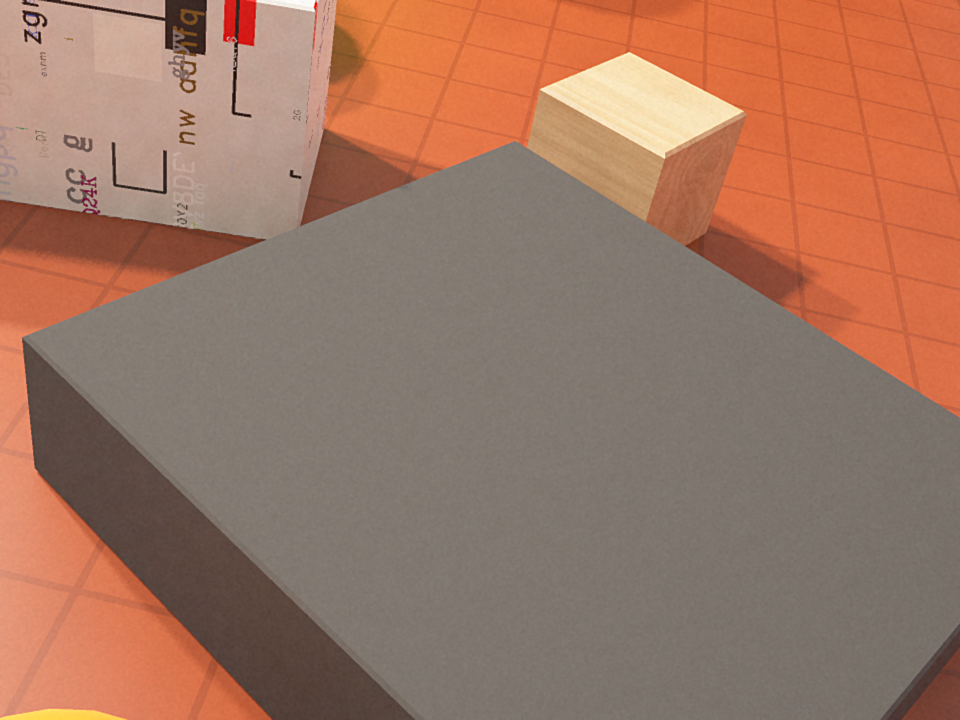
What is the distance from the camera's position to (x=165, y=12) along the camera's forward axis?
1.014 ft

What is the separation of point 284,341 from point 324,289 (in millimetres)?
21

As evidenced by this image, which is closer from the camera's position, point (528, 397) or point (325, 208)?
point (528, 397)

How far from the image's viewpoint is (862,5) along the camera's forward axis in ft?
1.917

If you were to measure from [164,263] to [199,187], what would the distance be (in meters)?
0.024

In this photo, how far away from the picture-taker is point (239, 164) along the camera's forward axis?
33.8 centimetres

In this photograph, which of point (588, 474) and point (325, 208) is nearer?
point (588, 474)

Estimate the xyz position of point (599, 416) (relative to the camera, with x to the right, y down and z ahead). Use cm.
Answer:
(2.6, 1.2, 25.8)

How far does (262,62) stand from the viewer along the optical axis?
31.8cm

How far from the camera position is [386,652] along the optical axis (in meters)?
0.203

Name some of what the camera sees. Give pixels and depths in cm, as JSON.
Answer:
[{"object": "cube", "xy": [641, 141], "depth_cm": 34.3}]

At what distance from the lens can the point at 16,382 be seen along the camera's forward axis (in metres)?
0.293

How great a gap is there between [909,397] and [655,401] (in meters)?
0.064

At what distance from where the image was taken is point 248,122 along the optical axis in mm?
329

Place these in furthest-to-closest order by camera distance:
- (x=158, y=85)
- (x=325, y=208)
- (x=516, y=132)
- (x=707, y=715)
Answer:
(x=516, y=132), (x=325, y=208), (x=158, y=85), (x=707, y=715)

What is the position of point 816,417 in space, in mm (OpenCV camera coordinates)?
(76, 13, 270)

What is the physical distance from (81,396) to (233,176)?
119 mm

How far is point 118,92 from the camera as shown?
0.324m
